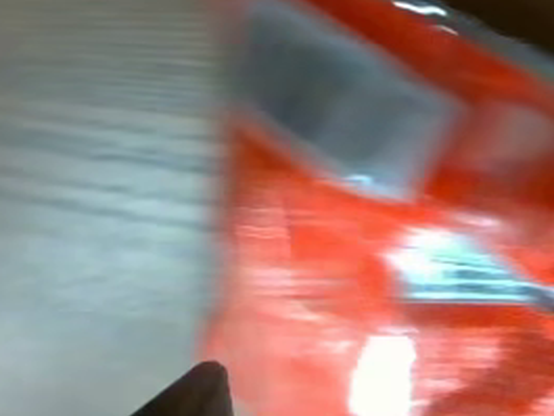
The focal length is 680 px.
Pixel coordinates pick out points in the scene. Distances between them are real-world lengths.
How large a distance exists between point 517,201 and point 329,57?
46 mm

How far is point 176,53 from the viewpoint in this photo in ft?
0.602

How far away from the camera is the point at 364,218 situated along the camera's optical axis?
136mm

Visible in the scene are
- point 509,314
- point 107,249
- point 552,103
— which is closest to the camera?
point 552,103

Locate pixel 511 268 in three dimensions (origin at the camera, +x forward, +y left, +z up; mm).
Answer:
(122, -44, -12)

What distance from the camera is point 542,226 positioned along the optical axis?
4.46 inches

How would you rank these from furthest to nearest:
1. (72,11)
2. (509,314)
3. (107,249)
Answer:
(107,249) > (72,11) > (509,314)

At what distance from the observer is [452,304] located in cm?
13.3

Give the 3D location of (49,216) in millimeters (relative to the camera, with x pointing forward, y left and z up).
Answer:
(244, 73, -2)

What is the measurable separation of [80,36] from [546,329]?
147mm

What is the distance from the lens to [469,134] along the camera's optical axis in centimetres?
11.7

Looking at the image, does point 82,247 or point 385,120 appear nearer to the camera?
point 385,120

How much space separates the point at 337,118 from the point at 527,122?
38mm

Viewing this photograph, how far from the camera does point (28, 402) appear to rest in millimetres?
308

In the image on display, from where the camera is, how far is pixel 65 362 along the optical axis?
27.9 cm

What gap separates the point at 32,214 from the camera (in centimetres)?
24.9

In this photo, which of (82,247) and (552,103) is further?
(82,247)

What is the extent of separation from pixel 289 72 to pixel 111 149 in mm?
90

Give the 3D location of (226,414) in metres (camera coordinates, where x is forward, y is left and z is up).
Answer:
(0.100, 0.006, -0.029)

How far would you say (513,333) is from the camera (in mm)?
131

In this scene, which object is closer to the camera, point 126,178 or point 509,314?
point 509,314

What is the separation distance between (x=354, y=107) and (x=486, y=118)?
0.088 ft

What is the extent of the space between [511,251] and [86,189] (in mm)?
148
